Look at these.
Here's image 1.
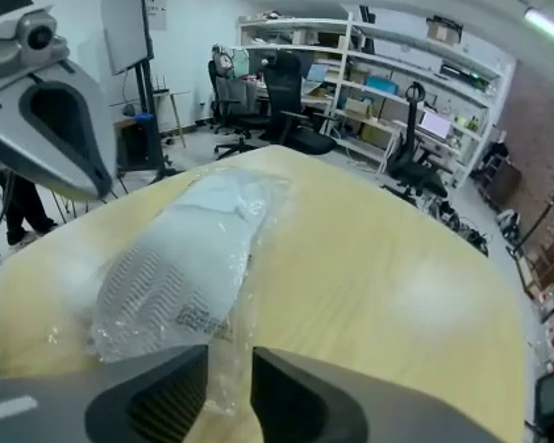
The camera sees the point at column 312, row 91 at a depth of 2.23 metres.
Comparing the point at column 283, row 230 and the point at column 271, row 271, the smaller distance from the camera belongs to the point at column 271, row 271.
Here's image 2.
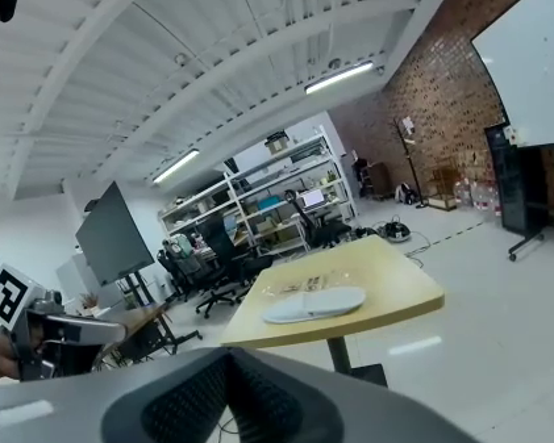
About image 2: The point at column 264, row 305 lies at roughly 0.65 metres from the camera.
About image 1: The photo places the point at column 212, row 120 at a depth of 3.23 metres.
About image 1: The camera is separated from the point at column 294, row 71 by 1.60 metres.
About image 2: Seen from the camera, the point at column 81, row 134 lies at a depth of 1.66 metres.
